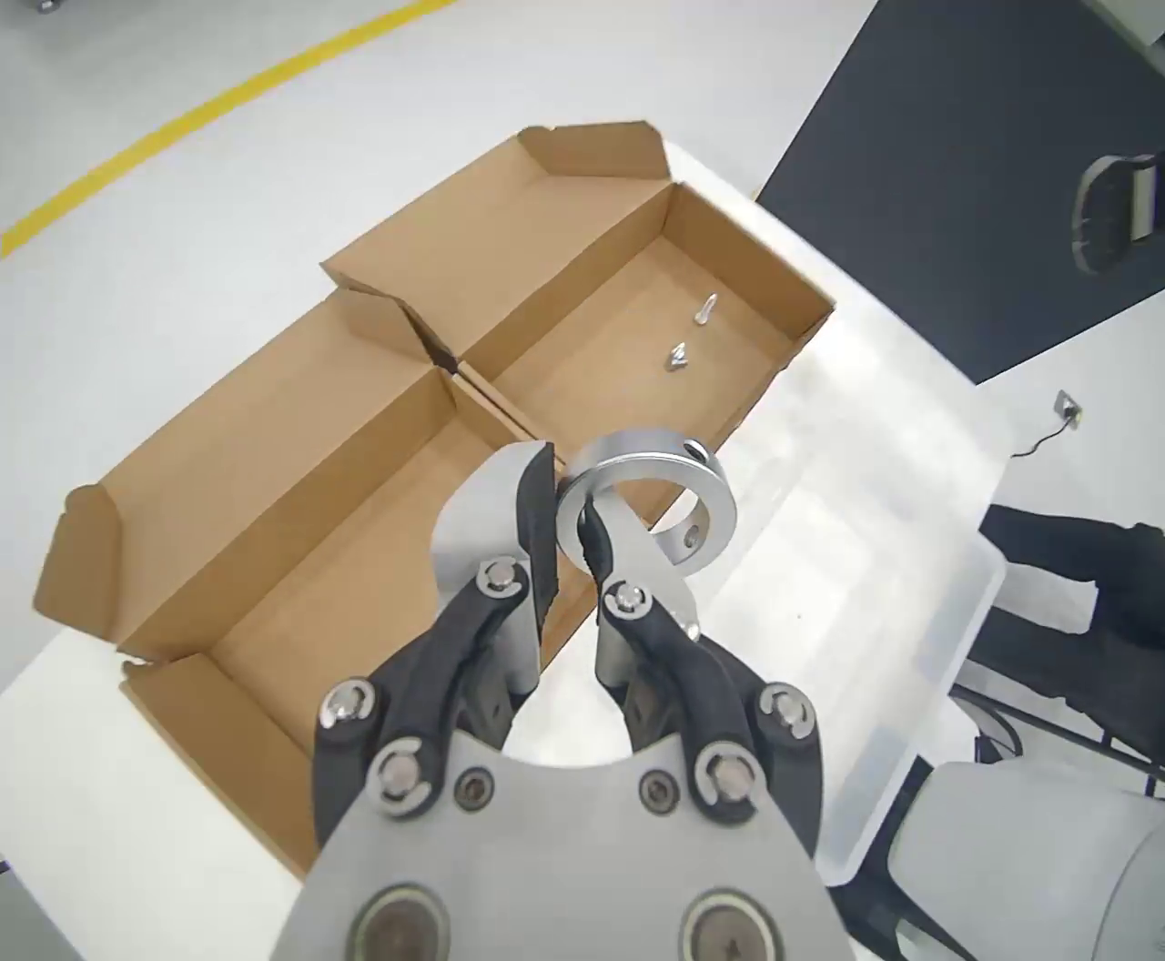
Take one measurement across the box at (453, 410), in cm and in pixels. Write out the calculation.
Actual size ≈ 65.0 cm
Opposite edges: (151, 721), (676, 183)
Size in the image = √((676 − 151)² + (721 − 183)²) = 752 px
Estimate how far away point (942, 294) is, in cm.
96.2
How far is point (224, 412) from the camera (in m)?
0.459
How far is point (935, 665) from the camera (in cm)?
41.4
